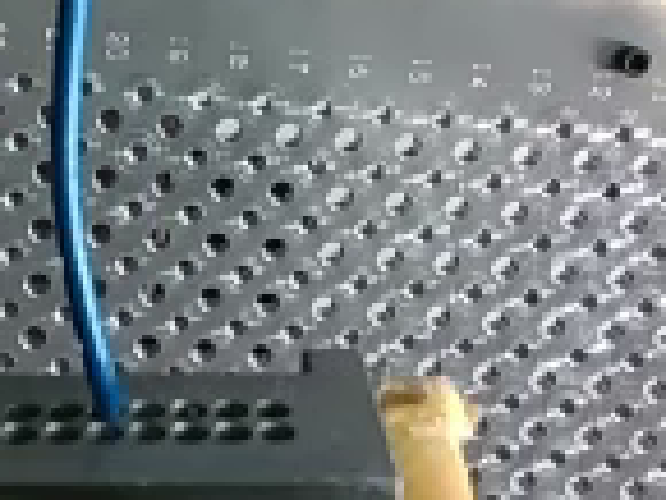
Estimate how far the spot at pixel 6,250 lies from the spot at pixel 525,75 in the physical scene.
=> approx 0.183 metres
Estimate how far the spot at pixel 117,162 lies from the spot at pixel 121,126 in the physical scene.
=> approx 0.013 metres
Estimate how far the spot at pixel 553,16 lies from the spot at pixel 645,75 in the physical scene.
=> approx 0.037 metres
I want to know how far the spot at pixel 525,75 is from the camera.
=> It's 0.467 metres away.
